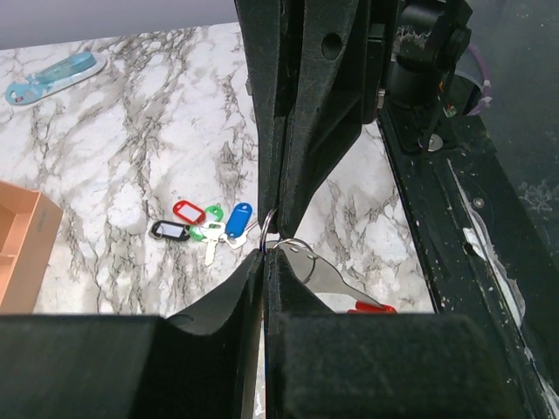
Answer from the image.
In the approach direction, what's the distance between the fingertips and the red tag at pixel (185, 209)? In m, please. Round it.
0.19
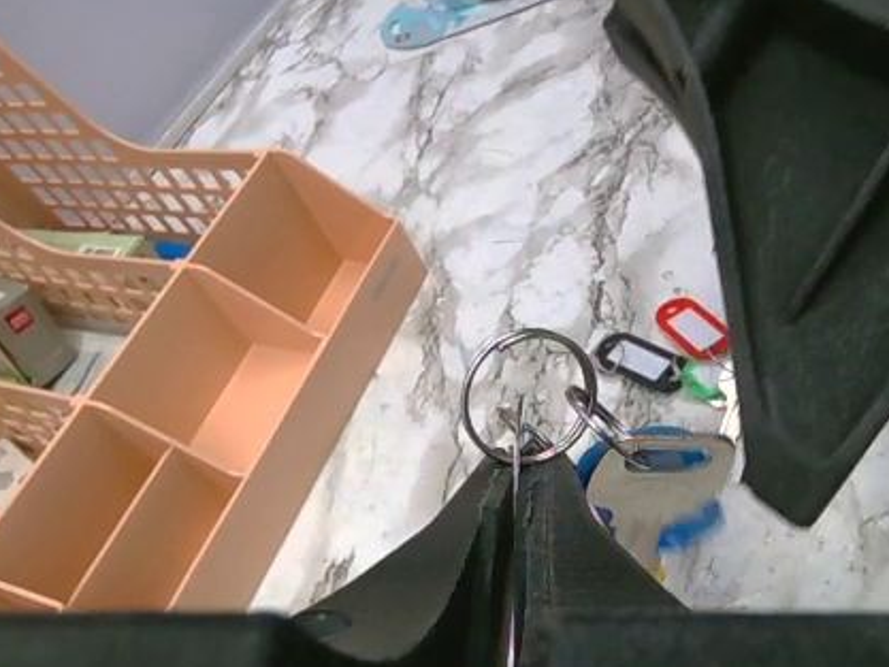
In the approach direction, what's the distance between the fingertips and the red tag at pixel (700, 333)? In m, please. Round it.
0.18
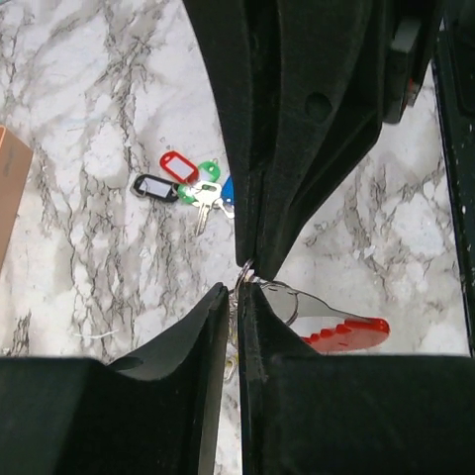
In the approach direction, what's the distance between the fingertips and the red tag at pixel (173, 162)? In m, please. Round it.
0.22
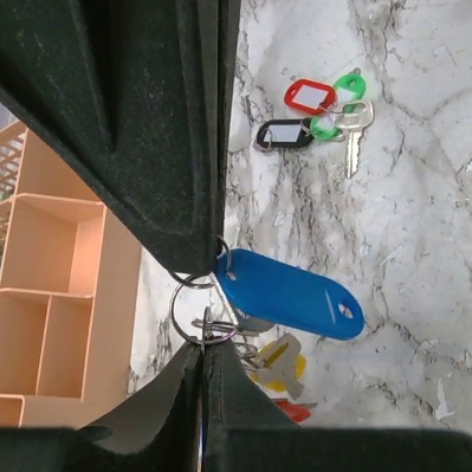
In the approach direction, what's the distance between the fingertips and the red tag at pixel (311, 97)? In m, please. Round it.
0.23
